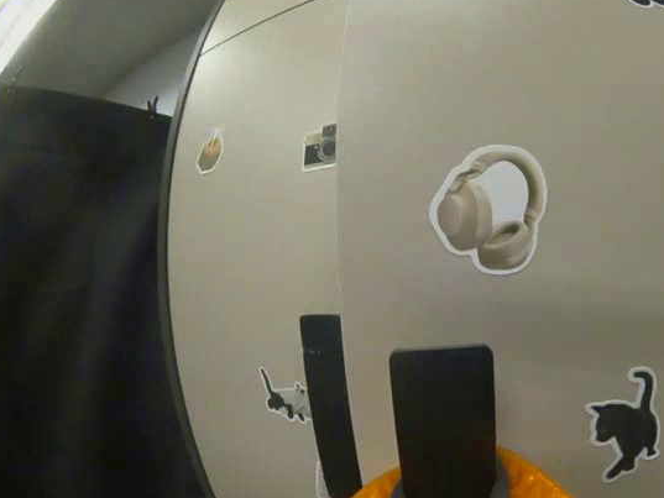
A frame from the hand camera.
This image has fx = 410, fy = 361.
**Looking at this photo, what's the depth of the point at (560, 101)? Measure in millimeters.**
138 mm

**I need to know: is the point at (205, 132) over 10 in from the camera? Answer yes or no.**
Yes

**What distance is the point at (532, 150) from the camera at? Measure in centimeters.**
14.3 cm

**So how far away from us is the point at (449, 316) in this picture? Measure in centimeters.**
15.4 cm

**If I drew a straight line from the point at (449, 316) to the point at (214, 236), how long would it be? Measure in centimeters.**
23.1 cm

